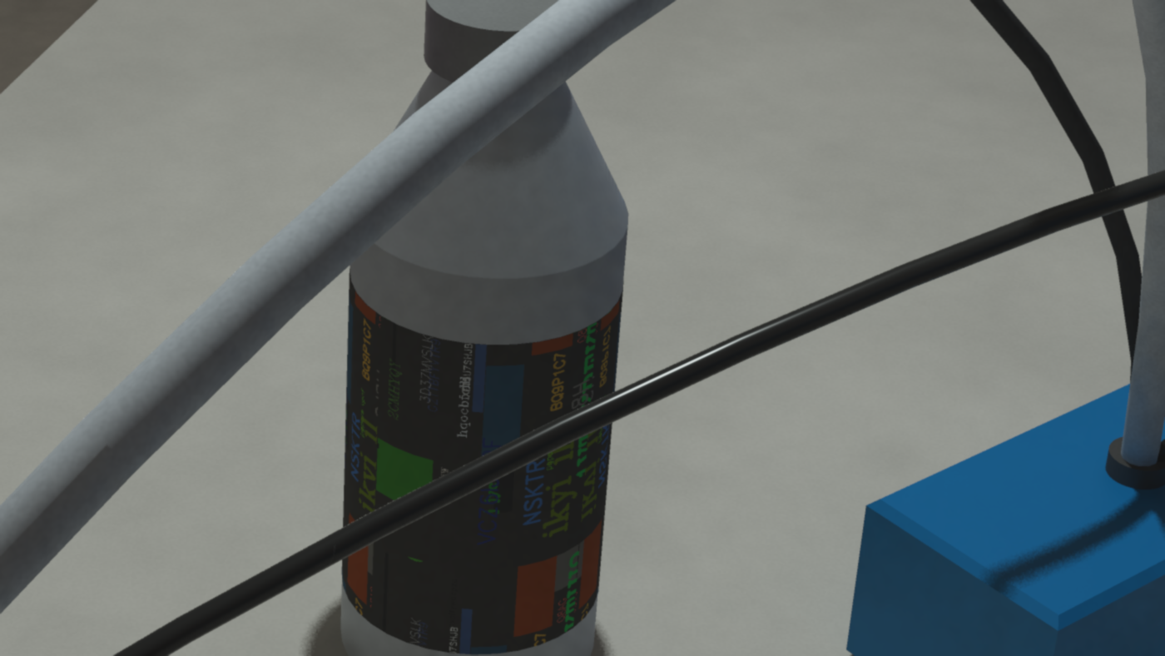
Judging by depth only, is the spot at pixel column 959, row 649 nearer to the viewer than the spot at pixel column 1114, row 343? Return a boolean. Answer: true
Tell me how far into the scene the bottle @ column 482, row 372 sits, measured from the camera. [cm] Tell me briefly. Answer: Roughly 57.7 cm.
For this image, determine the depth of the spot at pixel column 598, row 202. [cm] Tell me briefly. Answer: Somewhere near 57.8 cm.
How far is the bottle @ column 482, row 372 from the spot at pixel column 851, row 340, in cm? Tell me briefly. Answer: Around 21.2 cm, point to point.
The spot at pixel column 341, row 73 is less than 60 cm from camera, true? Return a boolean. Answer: false
